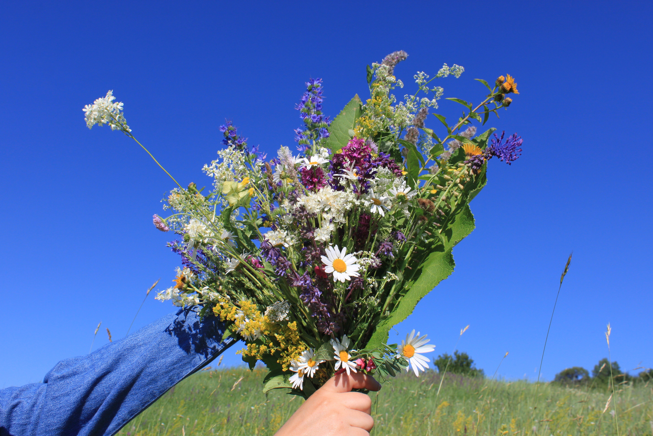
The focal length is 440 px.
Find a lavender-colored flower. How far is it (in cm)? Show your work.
Location: (311, 117)
Edge pixels: (308, 149), (314, 79)
Size in the image = √((314 - 308)² + (149 - 79)²) = 70 px
Physical size ≈ 9.0 cm
Depth = focal length × physical size / size in the image = 440 × 9.0 / 70 = 56.6 cm
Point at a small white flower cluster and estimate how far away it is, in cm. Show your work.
Location: (328, 203)
Edge pixels: (297, 202), (356, 203)
Size in the image = √((356 - 297)² + (203 - 202)²) = 59 px
Physical size ≈ 5.8 cm
Depth = focal length × physical size / size in the image = 440 × 5.8 / 59 = 43.3 cm
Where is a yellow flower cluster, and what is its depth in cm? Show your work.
Location: (268, 329)
Edge pixels: (218, 303), (299, 355)
Size in the image = √((299 - 218)² + (355 - 303)²) = 96 px
Physical size ≈ 10.1 cm
Depth = focal length × physical size / size in the image = 440 × 10.1 / 96 = 46.3 cm
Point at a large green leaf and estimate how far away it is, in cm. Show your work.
Location: (426, 275)
Edge pixels: (372, 347), (471, 214)
Size in the image = √((471 - 372)² + (347 - 214)²) = 166 px
Physical size ≈ 17.0 cm
Depth = focal length × physical size / size in the image = 440 × 17.0 / 166 = 45.1 cm
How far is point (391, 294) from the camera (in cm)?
45.7
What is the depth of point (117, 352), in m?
0.552
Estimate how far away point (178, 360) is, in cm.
54.9
